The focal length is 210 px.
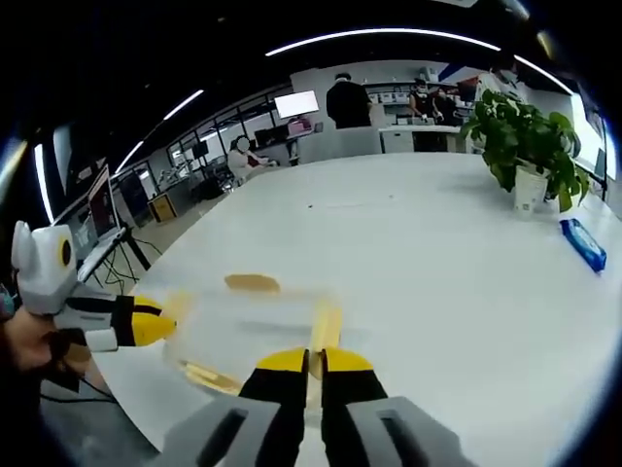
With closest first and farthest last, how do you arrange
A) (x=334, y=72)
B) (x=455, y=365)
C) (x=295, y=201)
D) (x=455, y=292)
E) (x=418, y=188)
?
(x=455, y=365)
(x=455, y=292)
(x=418, y=188)
(x=295, y=201)
(x=334, y=72)

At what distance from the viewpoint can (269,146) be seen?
3614 millimetres

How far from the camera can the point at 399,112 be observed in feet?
11.25

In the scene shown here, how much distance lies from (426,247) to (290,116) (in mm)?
2890

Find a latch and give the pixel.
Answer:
[326,327]

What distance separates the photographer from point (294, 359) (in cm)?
9.0

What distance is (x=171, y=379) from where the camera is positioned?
19.4 centimetres

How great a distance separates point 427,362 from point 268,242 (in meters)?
0.36

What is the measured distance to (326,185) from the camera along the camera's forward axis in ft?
2.04

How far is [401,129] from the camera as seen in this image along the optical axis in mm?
2143

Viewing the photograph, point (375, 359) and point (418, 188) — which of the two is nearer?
point (375, 359)

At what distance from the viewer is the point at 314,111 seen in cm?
248.5

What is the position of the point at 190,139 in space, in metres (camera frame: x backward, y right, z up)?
(-4.433, -3.398, 3.008)

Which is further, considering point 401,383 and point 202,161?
point 202,161

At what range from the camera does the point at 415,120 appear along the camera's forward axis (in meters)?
2.95

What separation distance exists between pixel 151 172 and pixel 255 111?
316.8 cm

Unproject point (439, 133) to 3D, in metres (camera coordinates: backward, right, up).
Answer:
(-2.266, 1.893, 1.680)

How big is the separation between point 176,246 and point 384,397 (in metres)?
0.69
